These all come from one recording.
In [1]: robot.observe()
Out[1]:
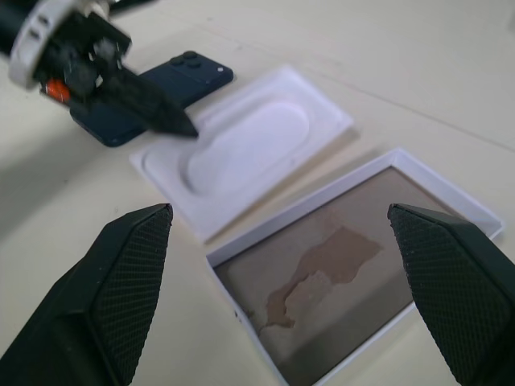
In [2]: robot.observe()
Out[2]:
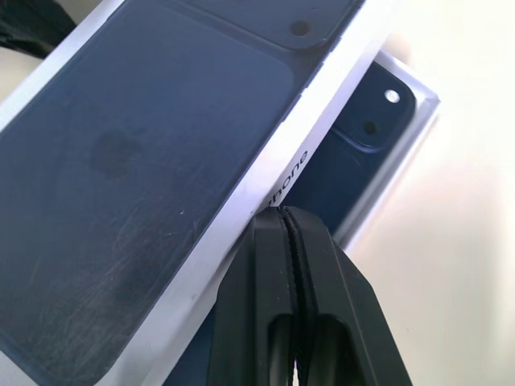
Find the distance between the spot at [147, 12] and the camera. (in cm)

11.2 centimeters

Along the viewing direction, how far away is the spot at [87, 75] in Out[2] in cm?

10.5 centimeters

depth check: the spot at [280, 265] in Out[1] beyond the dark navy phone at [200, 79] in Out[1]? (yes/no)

no

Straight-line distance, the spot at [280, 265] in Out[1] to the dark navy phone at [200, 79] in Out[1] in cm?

22.3 centimeters

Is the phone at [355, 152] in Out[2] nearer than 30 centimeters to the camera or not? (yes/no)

yes

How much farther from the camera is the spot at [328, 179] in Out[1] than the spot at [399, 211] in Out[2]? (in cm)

9.9 centimeters

